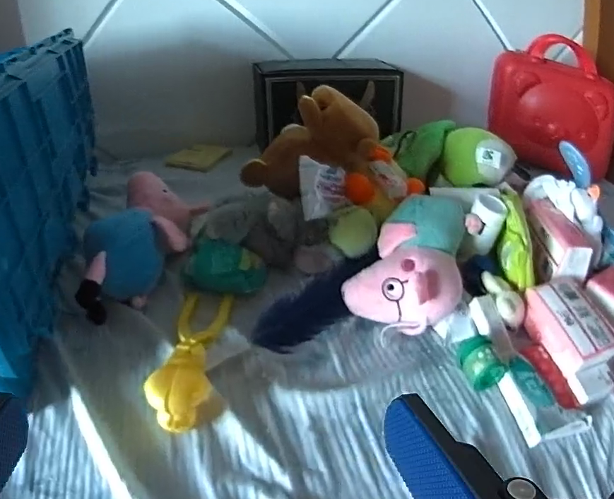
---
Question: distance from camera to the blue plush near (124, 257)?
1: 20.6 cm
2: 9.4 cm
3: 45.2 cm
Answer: 3

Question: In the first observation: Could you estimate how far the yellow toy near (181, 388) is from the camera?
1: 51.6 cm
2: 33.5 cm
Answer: 2

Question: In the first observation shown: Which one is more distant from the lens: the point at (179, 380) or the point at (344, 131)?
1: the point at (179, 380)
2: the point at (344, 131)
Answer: 2

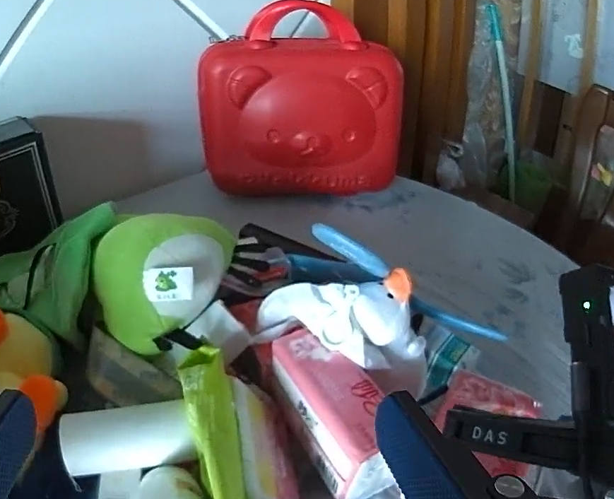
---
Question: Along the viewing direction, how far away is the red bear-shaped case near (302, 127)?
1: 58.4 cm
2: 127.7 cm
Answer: 1

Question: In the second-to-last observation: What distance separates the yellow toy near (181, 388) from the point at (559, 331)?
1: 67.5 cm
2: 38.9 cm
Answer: 2

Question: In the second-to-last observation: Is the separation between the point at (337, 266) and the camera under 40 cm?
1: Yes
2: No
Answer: 2

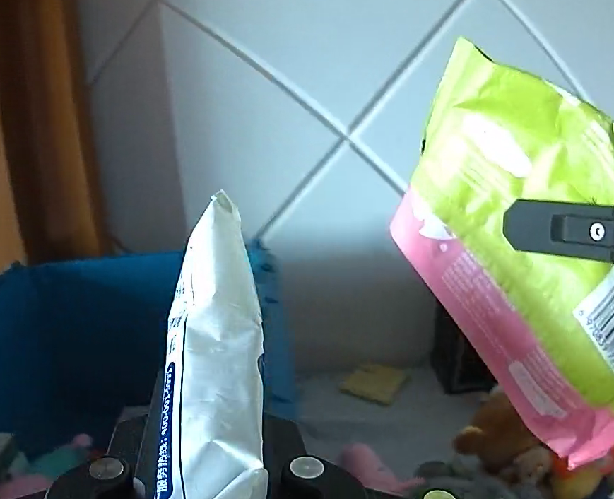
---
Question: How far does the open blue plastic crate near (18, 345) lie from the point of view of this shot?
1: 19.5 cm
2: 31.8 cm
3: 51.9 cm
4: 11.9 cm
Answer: 3

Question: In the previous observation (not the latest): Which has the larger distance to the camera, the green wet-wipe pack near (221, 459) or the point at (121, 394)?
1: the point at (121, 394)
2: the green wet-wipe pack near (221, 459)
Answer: 1

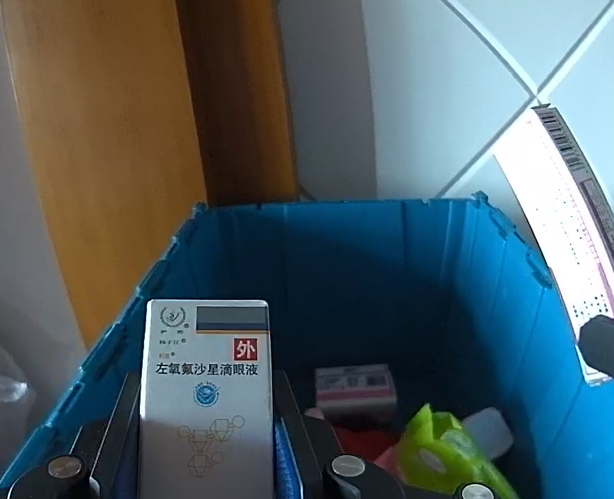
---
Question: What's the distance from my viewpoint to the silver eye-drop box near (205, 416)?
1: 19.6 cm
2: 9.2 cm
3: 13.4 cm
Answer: 2

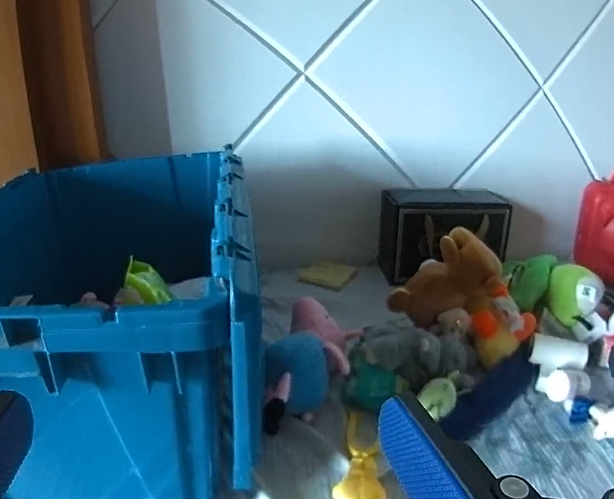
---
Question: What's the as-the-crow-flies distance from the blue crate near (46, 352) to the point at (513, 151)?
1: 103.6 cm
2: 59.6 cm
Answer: 1

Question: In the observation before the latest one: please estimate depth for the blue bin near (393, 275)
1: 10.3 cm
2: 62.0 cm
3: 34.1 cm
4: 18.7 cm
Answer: 2

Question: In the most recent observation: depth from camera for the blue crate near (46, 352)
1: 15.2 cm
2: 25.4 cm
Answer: 2

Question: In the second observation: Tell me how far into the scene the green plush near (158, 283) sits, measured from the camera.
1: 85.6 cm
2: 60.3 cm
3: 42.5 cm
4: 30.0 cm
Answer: 4

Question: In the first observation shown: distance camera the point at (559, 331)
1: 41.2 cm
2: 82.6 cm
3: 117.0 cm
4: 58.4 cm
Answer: 1

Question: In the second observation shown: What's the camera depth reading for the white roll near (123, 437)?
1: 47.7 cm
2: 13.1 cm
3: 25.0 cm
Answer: 3

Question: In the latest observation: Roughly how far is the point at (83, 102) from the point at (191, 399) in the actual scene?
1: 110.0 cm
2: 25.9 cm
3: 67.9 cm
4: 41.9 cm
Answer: 3

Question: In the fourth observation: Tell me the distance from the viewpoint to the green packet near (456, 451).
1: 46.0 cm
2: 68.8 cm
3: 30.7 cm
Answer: 3

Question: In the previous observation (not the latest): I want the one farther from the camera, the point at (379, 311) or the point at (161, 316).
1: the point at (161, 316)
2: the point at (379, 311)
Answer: 2

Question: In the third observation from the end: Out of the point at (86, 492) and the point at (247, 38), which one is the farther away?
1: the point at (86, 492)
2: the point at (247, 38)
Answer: 2

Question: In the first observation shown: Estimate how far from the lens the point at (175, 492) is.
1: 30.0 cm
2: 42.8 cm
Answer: 1

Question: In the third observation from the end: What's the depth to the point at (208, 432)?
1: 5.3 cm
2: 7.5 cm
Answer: 2

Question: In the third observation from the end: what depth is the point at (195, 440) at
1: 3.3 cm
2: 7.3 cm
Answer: 2

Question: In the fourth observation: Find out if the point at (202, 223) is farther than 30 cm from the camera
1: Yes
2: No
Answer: 1

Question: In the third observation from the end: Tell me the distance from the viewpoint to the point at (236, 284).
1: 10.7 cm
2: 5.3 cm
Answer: 1

